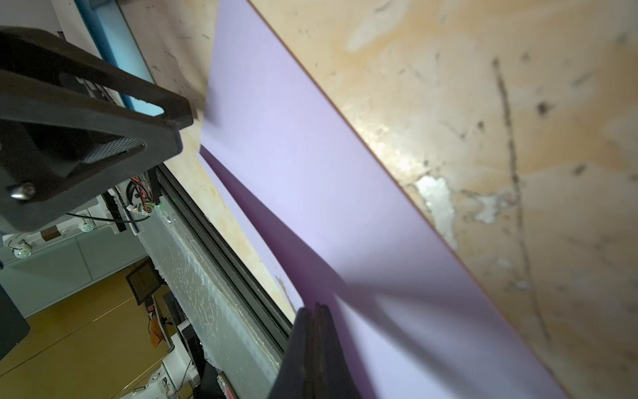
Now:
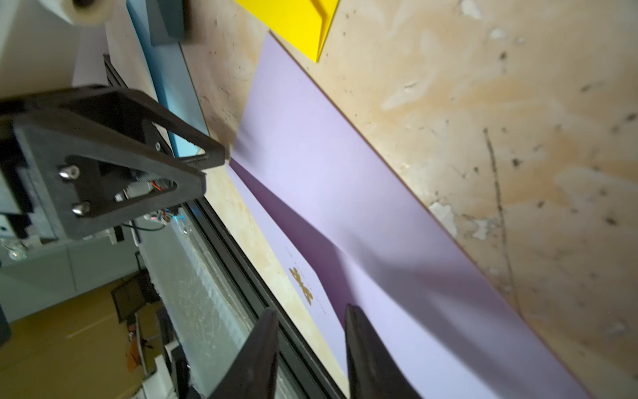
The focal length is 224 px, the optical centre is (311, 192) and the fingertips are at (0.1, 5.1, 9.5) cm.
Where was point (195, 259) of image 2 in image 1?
[183, 248]
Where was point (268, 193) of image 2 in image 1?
[233, 179]
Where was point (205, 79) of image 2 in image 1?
[150, 42]
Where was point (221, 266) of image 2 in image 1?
[208, 254]
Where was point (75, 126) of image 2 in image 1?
out of view
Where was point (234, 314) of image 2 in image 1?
[226, 301]
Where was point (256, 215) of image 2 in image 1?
[227, 202]
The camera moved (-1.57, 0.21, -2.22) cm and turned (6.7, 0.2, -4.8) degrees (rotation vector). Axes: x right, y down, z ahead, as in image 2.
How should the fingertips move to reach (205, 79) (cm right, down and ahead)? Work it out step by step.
In image 1: (150, 42)
Lens distortion: small
Without the rotation = (150, 42) rotated by (-6.7, -0.2, 4.8) degrees = (171, 65)
Shift in x = 171 - 205 = -34 px
Pixels from centre = 171 - 311 = -140 px
Depth = (focal length × move right - pixels from centre × move ahead) / shift = (224 × (-1.57) - (-140) × (-2.22)) / (-34) = (-351.68 - 310.8) / (-34) = -662.48 / (-34) = 19.5 cm
Right of the camera ≈ -9.2 cm
Down from the camera ≈ -9.1 cm
Offset = (right, down, depth) - fingertips = (-9.2, -9.1, 19.5) - (0.1, 5.1, 9.5) = (-9.3, -14.2, 10.0) cm
If I closed now, would that point be between the fingertips? no
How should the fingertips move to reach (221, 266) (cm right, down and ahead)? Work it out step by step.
In image 1: (208, 254)
Lens distortion: small
Without the rotation = (208, 254) rotated by (-6.7, -0.2, 4.8) degrees = (197, 274)
Shift in x = 197 - 221 = -24 px
Pixels from centre = 197 - 311 = -114 px
Depth = (focal length × move right - pixels from centre × move ahead) / shift = (224 × (-1.57) - (-114) × (-2.22)) / (-24) = (-351.68 - 253.08) / (-24) = -604.76 / (-24) = 25.2 cm
Right of the camera ≈ -10.1 cm
Down from the camera ≈ 7.9 cm
Offset = (right, down, depth) - fingertips = (-10.1, 7.9, 25.2) - (0.1, 5.1, 9.5) = (-10.2, 2.8, 15.7) cm
If I closed now, would that point be between the fingertips? no
